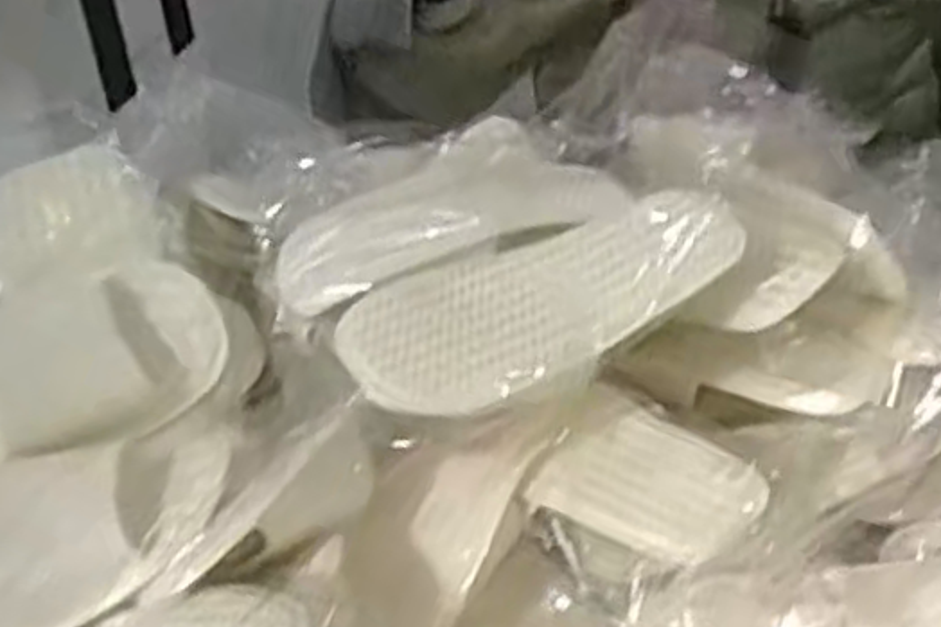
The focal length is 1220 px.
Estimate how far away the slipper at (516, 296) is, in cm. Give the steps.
Edges: (348, 373), (748, 242)
Physical size parallel to the image plane ~ 23.8 cm
Size in the image = sqrt((748 - 348)**2 + (373 - 242)**2) = 421 px
Distance from the camera = focal length * physical size / size in the image = 1220 * 23.8 / 421 = 69.0 cm
